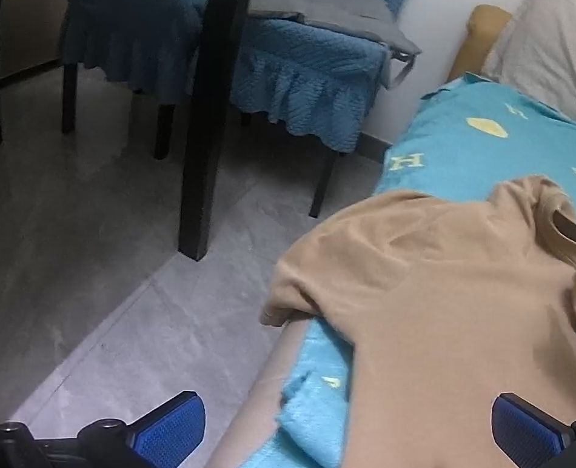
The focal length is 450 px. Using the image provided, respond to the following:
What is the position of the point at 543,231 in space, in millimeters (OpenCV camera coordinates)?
(233, -8, 368)

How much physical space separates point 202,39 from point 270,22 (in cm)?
23.5

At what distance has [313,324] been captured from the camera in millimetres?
287

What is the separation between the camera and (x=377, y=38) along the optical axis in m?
0.836

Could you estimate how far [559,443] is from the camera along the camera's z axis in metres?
0.083

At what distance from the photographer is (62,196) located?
3.040ft

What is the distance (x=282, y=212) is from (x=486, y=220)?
712 millimetres

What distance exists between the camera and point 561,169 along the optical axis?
590 millimetres

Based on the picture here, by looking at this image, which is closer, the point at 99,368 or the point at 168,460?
the point at 168,460

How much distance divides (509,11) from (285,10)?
0.566 meters

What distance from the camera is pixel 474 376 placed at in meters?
0.237

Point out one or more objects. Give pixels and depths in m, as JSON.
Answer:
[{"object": "tan T-shirt", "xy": [436, 302], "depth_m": 0.287}, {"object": "bed", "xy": [527, 150], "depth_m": 0.603}, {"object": "grey tiled floor", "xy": [42, 290], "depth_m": 0.719}]

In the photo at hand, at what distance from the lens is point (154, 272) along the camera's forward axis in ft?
2.677

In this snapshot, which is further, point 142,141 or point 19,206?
point 142,141

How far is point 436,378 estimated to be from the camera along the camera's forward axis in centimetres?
23.3

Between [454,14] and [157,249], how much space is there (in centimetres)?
90.6

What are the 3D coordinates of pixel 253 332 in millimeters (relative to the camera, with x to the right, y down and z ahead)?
(-61, 167, 757)

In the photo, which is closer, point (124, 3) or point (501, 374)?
point (501, 374)
